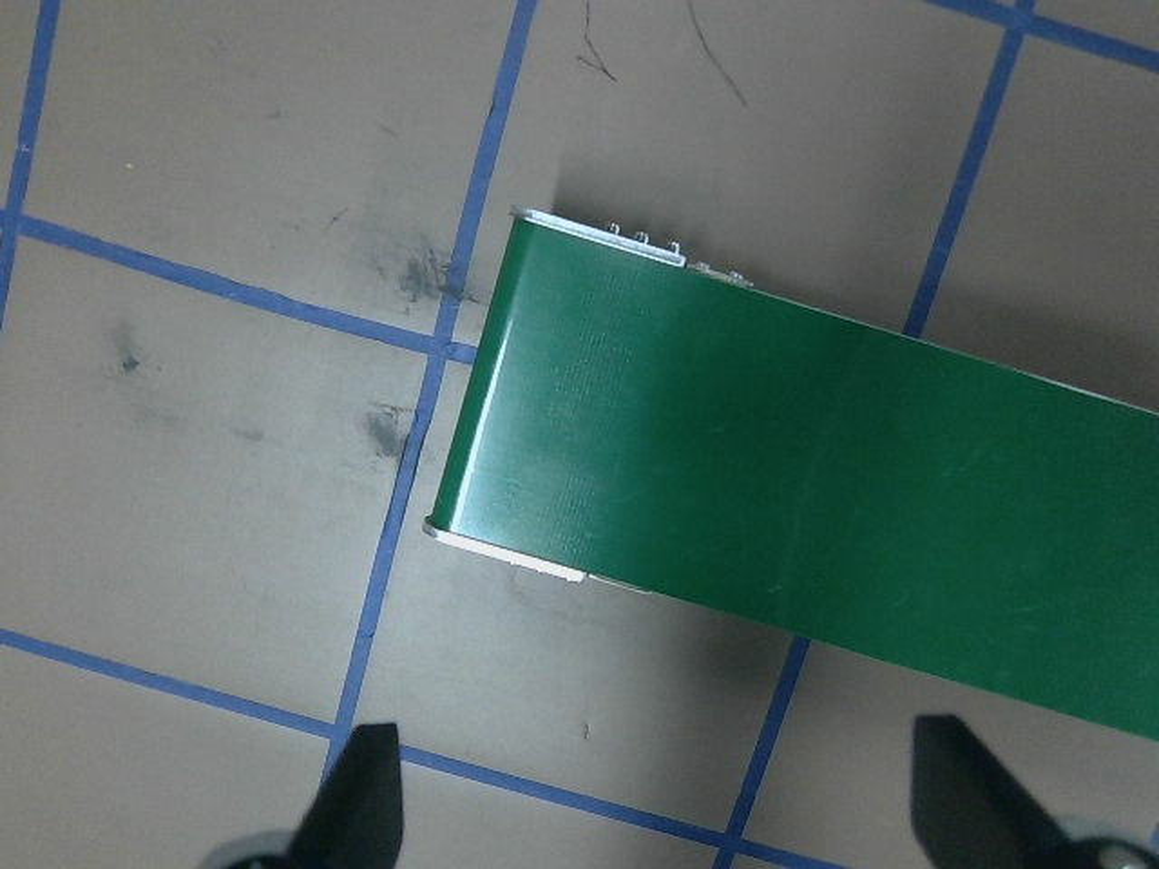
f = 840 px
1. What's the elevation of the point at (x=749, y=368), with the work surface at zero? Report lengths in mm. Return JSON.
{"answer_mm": 67}
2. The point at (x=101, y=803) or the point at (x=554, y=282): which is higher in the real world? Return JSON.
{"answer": "point at (x=554, y=282)"}
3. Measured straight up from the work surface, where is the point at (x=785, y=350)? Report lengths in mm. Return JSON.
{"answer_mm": 67}
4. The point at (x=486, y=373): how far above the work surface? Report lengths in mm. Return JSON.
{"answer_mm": 67}
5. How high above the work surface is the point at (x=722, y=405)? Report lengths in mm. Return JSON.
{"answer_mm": 67}
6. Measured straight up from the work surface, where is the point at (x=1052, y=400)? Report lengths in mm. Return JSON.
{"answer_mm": 67}
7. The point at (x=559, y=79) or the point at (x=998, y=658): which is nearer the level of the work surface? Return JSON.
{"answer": "point at (x=559, y=79)"}
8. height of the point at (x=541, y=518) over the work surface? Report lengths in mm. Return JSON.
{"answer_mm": 70}
